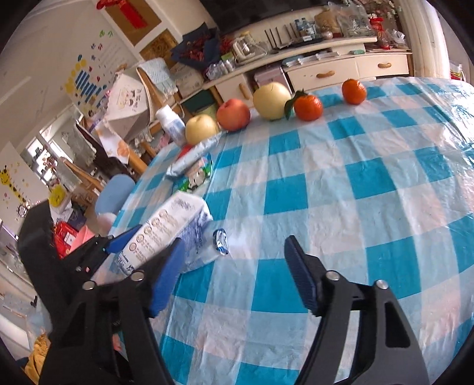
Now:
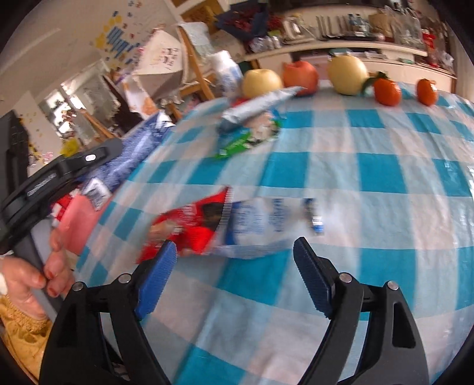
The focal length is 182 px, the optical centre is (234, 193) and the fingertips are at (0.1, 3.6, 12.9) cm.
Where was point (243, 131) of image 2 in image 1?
[184, 179]
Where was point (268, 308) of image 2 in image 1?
[202, 304]
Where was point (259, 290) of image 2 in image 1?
[197, 293]
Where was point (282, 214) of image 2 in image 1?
[201, 242]
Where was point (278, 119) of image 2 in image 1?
[208, 164]
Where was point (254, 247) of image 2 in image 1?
[185, 264]
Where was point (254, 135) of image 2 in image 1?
[191, 182]
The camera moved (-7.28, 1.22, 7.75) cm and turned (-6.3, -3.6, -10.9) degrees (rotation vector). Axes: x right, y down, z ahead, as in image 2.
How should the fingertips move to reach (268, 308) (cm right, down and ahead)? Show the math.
Match in image 1: (202, 304)
Lens distortion: too large to triangulate
Depth by eye ≈ 11.5 cm
Right of the camera ≈ 2.6 cm
Down from the camera ≈ 8.6 cm
Offset = (right, down, depth) - fingertips = (2.6, 8.6, 11.5) - (0.1, 3.6, 12.9) = (2.5, 5.0, -1.4) cm
Between the fingers? no
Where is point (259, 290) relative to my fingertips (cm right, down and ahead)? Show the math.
Match in image 1: (197, 293)
Lens distortion: too large to triangulate
Depth by eye ≈ 12.7 cm
Right of the camera ≈ 2.0 cm
Down from the camera ≈ 7.6 cm
Offset = (right, down, depth) - fingertips = (2.0, 7.6, 12.7) - (0.1, 3.6, 12.9) = (1.9, 4.0, -0.2) cm
Between the fingers? no
